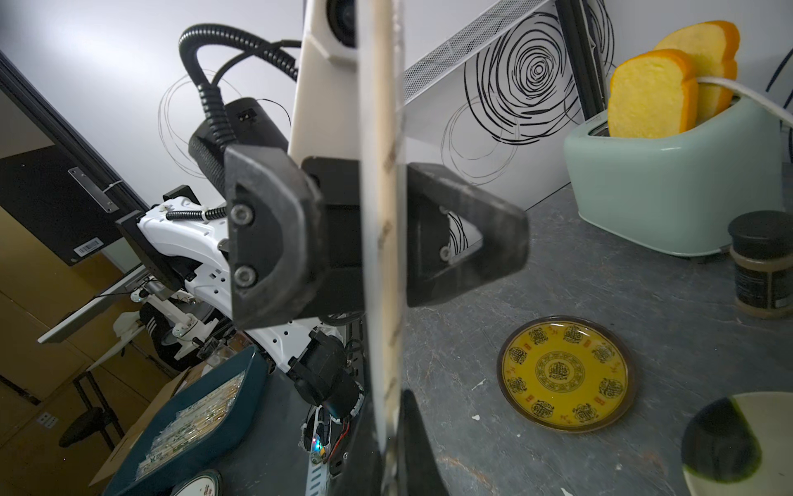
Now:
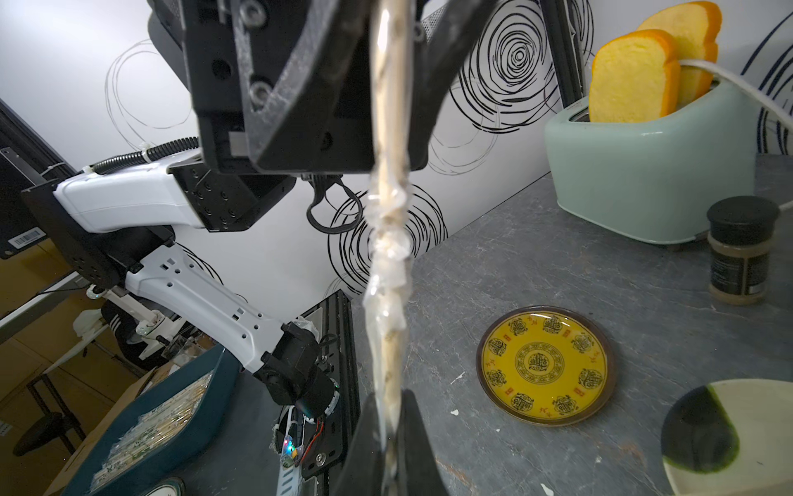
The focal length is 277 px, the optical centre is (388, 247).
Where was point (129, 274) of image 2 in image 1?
[186, 282]
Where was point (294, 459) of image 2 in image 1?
[322, 456]
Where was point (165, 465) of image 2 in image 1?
[203, 458]
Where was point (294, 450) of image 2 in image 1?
[322, 448]
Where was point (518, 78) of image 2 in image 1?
[537, 91]
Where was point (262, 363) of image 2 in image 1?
[289, 367]
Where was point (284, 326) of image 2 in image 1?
[312, 333]
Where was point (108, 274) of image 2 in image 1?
[171, 281]
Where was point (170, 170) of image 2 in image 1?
moved
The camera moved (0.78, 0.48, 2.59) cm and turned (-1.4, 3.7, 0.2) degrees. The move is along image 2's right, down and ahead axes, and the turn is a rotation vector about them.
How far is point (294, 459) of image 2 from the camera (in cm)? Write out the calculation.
In image 1: (322, 456)
Lens distortion: small, but non-square pixels can throw off triangulation
Depth by eye: about 41.0 cm
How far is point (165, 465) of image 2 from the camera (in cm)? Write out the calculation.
In image 1: (203, 458)
Lens distortion: small, but non-square pixels can throw off triangulation
Depth by eye: about 52.1 cm
